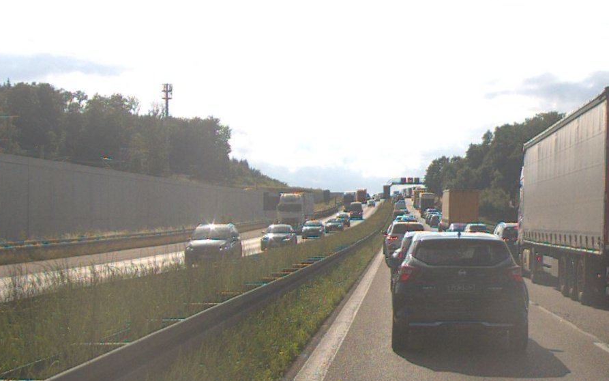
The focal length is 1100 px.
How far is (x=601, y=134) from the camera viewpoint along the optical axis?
19.9 m

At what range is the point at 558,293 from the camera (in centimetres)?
2586

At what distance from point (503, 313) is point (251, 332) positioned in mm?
3643

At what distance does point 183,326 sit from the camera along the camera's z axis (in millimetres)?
9038

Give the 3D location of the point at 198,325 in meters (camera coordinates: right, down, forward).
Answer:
(-0.93, 1.14, 9.85)

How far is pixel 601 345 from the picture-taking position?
14306 mm

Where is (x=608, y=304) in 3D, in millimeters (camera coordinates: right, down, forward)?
(6279, 2243, 22269)

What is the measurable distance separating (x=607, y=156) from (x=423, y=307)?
25.3 feet

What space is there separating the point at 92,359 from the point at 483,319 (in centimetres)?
705

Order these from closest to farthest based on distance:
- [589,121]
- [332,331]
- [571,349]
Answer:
1. [571,349]
2. [332,331]
3. [589,121]

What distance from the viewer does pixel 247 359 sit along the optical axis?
10.5 metres

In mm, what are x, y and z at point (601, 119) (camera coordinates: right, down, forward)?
(5421, -1253, 19754)

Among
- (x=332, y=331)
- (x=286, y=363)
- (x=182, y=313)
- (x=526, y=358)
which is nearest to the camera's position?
(x=182, y=313)

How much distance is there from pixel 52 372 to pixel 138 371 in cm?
154

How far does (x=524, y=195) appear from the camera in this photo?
34.2 meters

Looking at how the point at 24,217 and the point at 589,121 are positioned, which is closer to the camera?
the point at 589,121

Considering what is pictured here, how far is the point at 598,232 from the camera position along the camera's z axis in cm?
2051

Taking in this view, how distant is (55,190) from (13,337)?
7597 cm

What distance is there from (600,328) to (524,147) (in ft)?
55.0

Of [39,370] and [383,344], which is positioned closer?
[39,370]

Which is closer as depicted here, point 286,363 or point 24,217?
point 286,363

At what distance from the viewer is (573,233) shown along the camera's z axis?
23.6m

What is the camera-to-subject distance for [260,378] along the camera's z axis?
1088 cm
